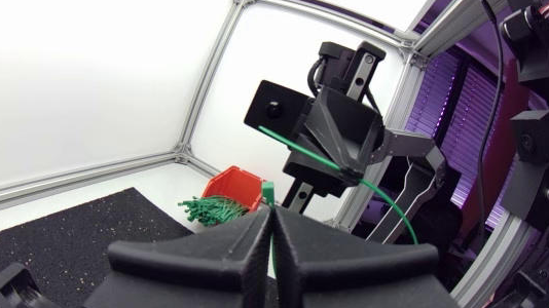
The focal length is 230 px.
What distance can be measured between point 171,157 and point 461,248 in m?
1.986

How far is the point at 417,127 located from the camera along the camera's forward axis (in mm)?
2203

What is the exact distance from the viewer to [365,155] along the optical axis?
0.111 meters

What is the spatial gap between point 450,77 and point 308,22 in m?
2.234

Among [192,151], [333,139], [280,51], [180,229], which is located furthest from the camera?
[192,151]

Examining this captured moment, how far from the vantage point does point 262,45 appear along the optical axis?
83.9 cm

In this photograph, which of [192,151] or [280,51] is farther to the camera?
[192,151]

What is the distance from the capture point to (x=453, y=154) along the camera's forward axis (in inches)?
83.44

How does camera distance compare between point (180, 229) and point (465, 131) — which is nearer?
point (180, 229)

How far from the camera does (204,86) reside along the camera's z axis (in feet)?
2.927

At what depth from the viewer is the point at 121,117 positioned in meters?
0.602

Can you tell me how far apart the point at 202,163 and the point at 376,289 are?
0.962 meters

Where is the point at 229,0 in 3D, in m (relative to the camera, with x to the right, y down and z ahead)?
(-0.181, -0.626, 0.790)

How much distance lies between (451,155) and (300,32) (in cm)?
241.2

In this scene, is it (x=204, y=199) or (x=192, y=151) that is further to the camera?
(x=192, y=151)

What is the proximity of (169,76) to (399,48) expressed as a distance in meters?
0.822

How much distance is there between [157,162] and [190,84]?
334 millimetres

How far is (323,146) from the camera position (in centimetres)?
12.0

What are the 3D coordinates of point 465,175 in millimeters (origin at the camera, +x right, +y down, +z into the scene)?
(2279, 267, 2093)

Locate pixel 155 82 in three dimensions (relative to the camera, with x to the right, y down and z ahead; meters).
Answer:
(-0.394, -0.236, 0.676)

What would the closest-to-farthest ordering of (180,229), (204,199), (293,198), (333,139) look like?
(333,139) → (293,198) → (180,229) → (204,199)

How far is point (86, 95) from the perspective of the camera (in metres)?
0.444

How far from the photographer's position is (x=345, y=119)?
151mm
